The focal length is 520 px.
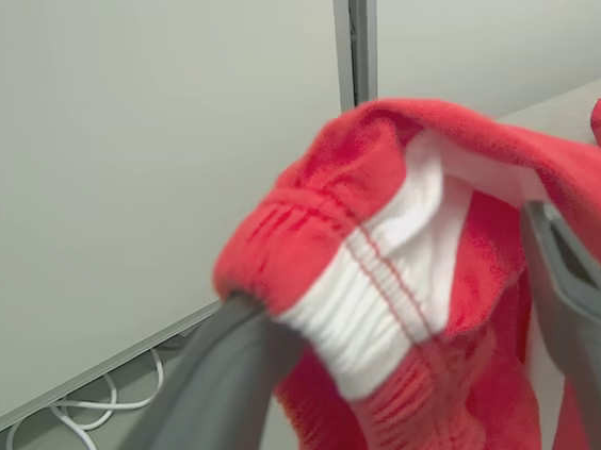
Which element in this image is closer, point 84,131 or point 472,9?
point 84,131

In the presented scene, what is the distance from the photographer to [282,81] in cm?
70.6

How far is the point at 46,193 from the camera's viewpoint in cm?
61.9

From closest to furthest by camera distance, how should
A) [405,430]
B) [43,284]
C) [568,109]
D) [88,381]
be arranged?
[405,430], [568,109], [43,284], [88,381]

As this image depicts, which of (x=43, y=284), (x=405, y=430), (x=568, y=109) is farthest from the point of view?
(x=43, y=284)

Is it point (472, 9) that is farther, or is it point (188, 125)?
point (472, 9)

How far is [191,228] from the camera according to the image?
28.90 inches

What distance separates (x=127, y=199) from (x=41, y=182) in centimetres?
8.9

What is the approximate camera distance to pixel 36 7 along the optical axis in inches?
21.01

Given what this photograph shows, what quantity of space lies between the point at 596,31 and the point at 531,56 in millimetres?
235

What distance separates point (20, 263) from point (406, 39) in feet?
1.88

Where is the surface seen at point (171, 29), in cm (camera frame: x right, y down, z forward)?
(-13.9, -21.5, 60.3)

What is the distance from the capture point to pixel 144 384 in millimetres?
808

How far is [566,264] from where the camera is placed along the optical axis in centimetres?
7.4

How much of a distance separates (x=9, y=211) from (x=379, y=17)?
0.51 meters

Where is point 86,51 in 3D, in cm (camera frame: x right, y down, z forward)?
(-20.9, -17.6, 57.3)

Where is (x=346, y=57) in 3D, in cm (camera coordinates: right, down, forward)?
(6.5, -24.1, 74.2)

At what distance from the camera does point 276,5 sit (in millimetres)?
649

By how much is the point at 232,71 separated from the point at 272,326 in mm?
620

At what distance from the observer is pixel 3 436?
78.2 centimetres

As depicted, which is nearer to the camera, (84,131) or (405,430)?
(405,430)

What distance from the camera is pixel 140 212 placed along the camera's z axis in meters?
0.69

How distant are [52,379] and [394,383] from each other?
2.368 feet
